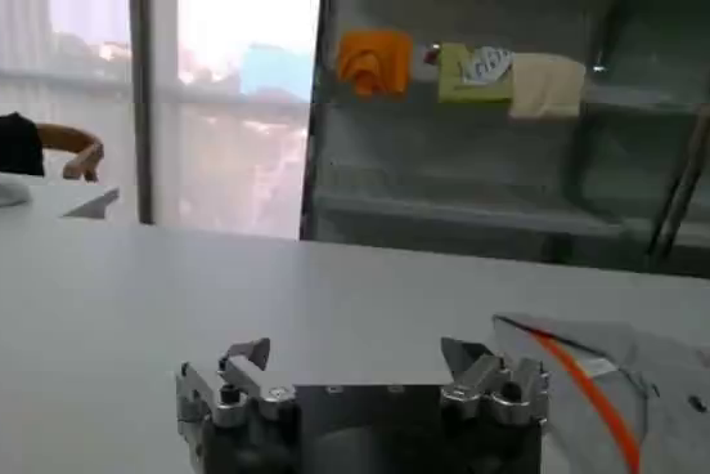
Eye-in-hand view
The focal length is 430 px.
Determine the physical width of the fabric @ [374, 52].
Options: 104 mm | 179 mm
179 mm
